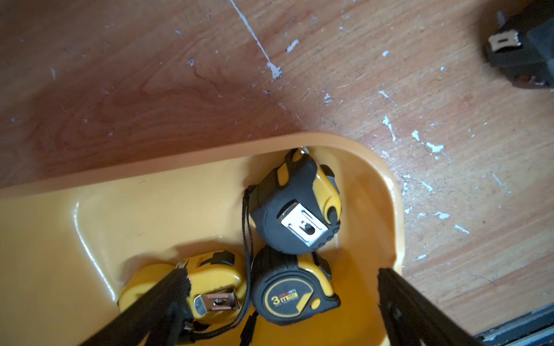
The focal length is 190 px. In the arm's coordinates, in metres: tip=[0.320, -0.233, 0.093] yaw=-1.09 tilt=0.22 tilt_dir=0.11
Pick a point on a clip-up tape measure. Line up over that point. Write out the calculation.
Clip-up tape measure: at (295, 207)
Where the gripper would land: (274, 233)
Offset right in the image ≈ 0.015 m
Offset up in the image ≈ 0.019 m
Image right, in the arm's axes = (cos(yaw), sin(yaw)) = (cos(-1.09), sin(-1.09)) = (0.462, -0.887)
Image up, in the arm's axes = (-sin(yaw), cos(yaw)) = (0.887, 0.462)
Move = offset right * image right + offset up * image up = 0.015 * (0.462, -0.887) + 0.019 * (0.887, 0.462) = (0.024, -0.005) m
Target = tip + move = (0.320, -0.233) + (0.024, -0.005) = (0.344, -0.238) m
Distance to move = sqrt(0.024^2 + (-0.005)^2) = 0.025 m
Already lined up (within 0.02 m)? 0.025 >= 0.02, so no
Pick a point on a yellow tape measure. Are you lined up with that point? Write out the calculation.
Yellow tape measure: at (209, 278)
Where the gripper would land: (274, 233)
Offset right in the image ≈ -0.050 m
Offset up in the image ≈ -0.045 m
Image right, in the arm's axes = (cos(yaw), sin(yaw)) = (cos(-1.09), sin(-1.09)) = (0.462, -0.887)
Image up, in the arm's axes = (-sin(yaw), cos(yaw)) = (0.887, 0.462)
Move = offset right * image right + offset up * image up = -0.050 * (0.462, -0.887) + (-0.045) * (0.887, 0.462) = (-0.063, 0.024) m
Target = tip + move = (0.320, -0.233) + (-0.063, 0.024) = (0.257, -0.209) m
Distance to move = sqrt((-0.063)^2 + 0.024^2) = 0.067 m
Lined up (within 0.02 m)? 0.067 >= 0.02, so no
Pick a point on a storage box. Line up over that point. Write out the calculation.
Storage box: at (150, 209)
Where the gripper would land: (274, 233)
Offset right in the image ≈ -0.101 m
Offset up in the image ≈ 0.002 m
Image right, in the arm's axes = (cos(yaw), sin(yaw)) = (cos(-1.09), sin(-1.09)) = (0.462, -0.887)
Image up, in the arm's axes = (-sin(yaw), cos(yaw)) = (0.887, 0.462)
Move = offset right * image right + offset up * image up = -0.101 * (0.462, -0.887) + 0.002 * (0.887, 0.462) = (-0.045, 0.091) m
Target = tip + move = (0.320, -0.233) + (-0.045, 0.091) = (0.275, -0.142) m
Distance to move = sqrt((-0.045)^2 + 0.091^2) = 0.102 m
Already lined up (within 0.02 m)? 0.102 >= 0.02, so no
